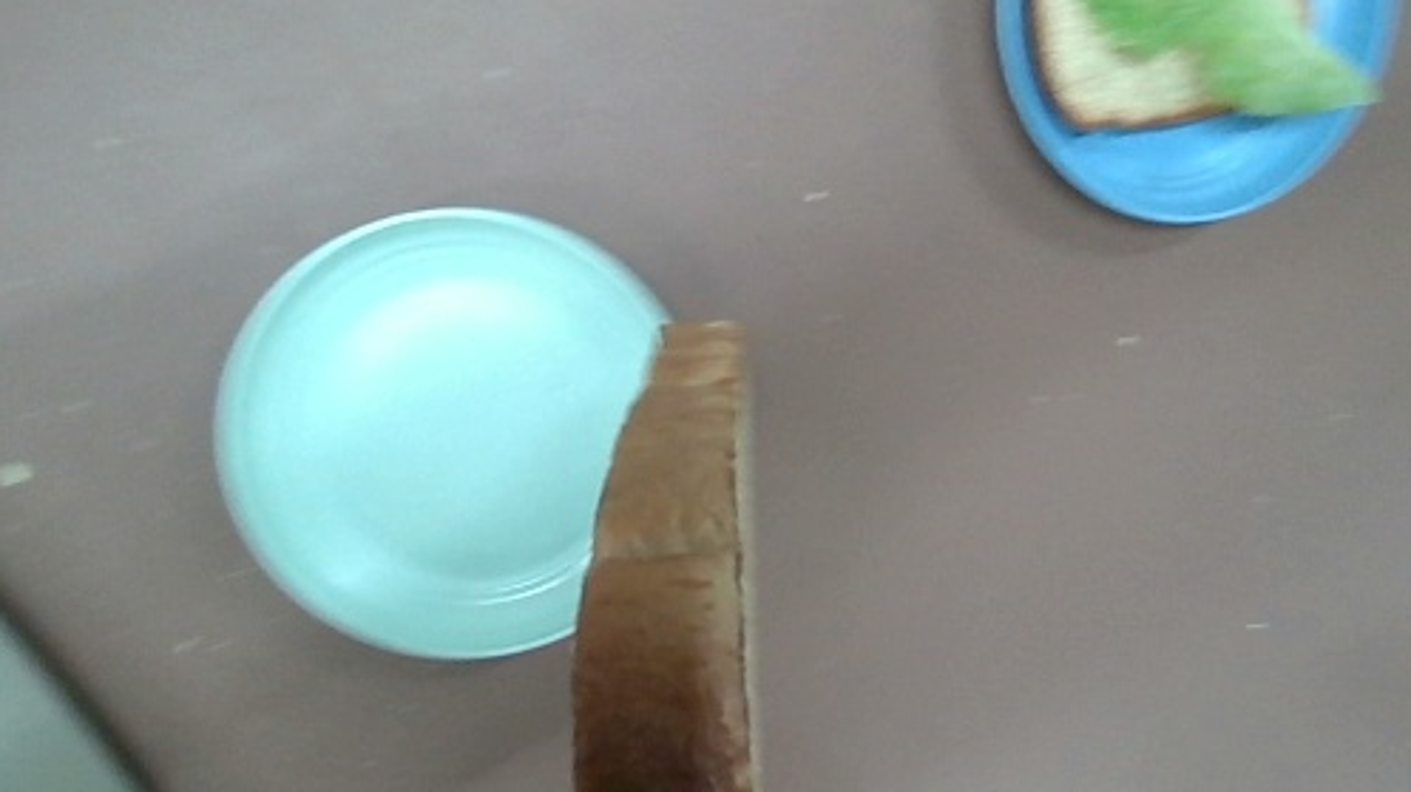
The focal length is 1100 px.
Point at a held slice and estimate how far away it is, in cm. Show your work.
Location: (668, 702)
Edges: (575, 740), (757, 736)
Size in the image = √((757 − 575)² + (740 − 736)²) = 182 px
Actual size ≈ 1.8 cm
Depth = focal length × actual size ÷ size in the image = 1100 × 1.8 ÷ 182 = 10.9 cm
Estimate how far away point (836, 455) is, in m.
0.54
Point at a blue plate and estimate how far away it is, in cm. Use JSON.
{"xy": [1208, 185], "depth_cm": 53.0}
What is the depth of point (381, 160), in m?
0.46
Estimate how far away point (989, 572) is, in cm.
57.4
